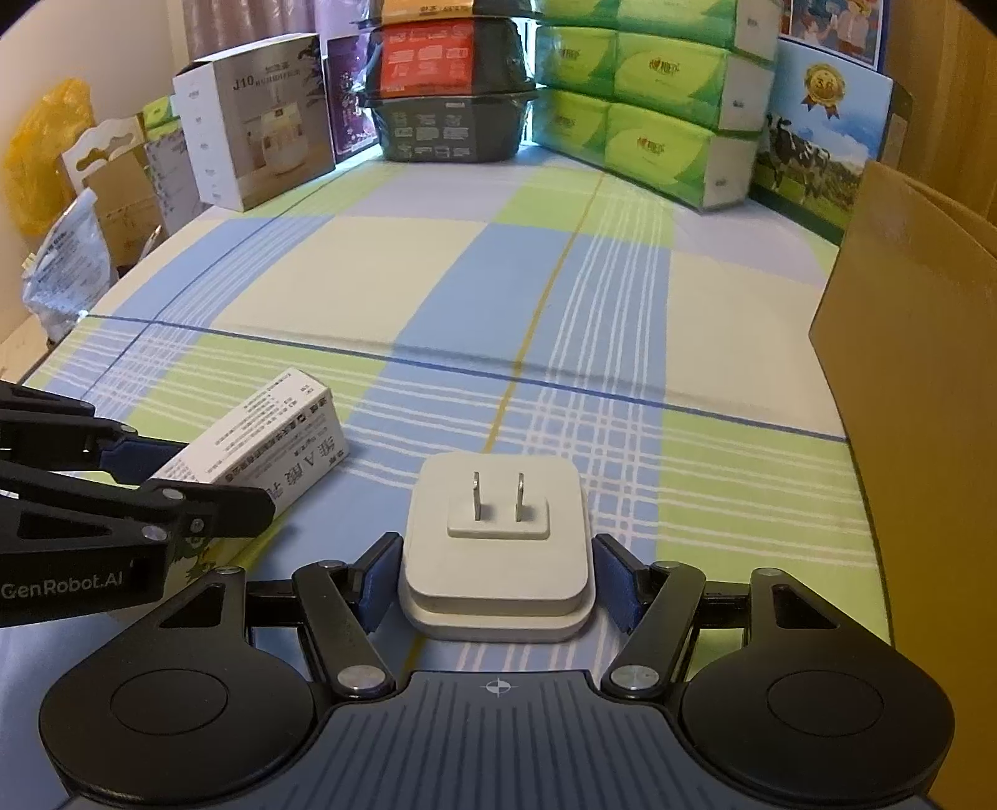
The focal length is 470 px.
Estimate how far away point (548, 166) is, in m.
0.46
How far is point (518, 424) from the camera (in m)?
0.21
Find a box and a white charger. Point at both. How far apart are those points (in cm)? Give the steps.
Box: at (254, 111), depth ≈ 34.6 cm
White charger: at (496, 558), depth ≈ 12.4 cm
Gap across the image ≈ 43.7 cm
Depth gap = 34.6 − 12.4 = 22.2 cm
Total distance = √(gap across the image² + depth gap²) = √(43.7² + 22.2²) = 49.0 cm
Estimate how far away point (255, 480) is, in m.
0.16
